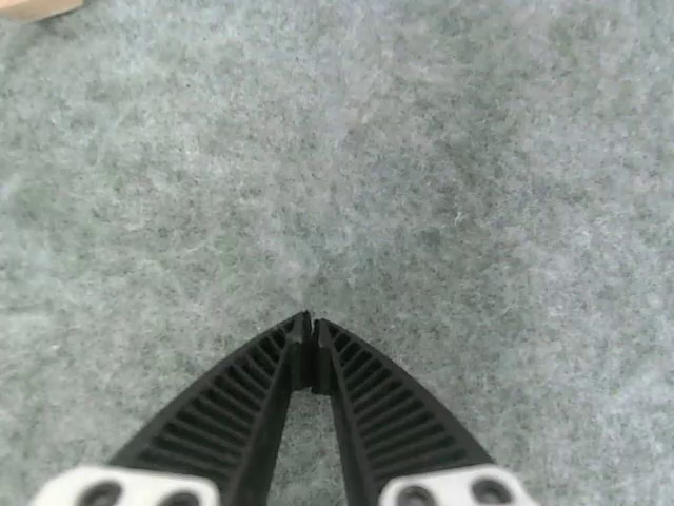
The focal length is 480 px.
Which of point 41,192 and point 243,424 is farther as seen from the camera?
point 41,192

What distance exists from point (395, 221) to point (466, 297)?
2.9cm

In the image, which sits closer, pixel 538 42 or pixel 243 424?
pixel 243 424

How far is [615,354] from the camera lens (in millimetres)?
135

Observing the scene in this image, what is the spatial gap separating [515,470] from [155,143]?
0.134 m

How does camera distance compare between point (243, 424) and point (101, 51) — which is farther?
point (101, 51)

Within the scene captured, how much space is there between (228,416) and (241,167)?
0.071 meters

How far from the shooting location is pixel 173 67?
13.8 centimetres

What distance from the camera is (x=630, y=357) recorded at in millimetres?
135

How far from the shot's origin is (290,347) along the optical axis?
11.1 cm

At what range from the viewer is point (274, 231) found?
5.29 inches

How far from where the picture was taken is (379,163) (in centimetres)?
13.8

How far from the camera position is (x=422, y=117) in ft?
0.462

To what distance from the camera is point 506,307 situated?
13.6 cm

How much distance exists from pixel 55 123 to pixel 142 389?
0.077 metres

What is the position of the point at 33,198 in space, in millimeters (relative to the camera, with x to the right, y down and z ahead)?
(-81, -13, 131)

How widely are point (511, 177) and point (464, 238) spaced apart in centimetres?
2.3

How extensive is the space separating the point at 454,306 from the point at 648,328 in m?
0.056

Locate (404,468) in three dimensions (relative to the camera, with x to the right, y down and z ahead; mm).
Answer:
(12, 36, 79)

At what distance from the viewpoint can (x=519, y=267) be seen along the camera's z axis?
137mm

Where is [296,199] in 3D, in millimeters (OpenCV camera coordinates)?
(-10, -13, 136)
